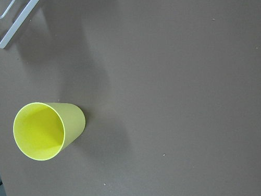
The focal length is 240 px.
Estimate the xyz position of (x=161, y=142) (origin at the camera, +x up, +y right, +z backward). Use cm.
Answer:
(-6.6, 4.6, -36.2)

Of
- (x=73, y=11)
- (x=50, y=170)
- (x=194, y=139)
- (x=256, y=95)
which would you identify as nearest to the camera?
(x=256, y=95)

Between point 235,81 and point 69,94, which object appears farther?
point 69,94

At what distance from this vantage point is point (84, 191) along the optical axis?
1.315 feet

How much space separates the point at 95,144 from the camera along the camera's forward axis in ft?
1.278

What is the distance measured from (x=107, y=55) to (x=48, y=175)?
22.6 cm

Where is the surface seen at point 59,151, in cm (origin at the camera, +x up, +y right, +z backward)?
(-6.8, -9.1, -31.5)

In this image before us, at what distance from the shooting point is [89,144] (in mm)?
392

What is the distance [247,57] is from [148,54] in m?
0.136

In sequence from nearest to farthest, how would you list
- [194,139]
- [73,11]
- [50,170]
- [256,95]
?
[256,95]
[194,139]
[73,11]
[50,170]

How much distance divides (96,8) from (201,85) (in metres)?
0.196

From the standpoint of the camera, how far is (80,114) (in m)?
0.378

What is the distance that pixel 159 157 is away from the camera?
0.364 meters

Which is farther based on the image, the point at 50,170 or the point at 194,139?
the point at 50,170

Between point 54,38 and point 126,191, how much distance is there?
0.269 metres

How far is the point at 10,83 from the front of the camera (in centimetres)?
42.2

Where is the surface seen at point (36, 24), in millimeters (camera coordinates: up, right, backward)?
(120, -153, -401)

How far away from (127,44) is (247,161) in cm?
24.0

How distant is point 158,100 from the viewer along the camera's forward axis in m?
0.358

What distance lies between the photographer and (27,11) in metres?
0.399

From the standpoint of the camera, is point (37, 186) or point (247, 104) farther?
point (37, 186)

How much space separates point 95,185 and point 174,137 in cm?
15.2

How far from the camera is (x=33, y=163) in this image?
0.422m
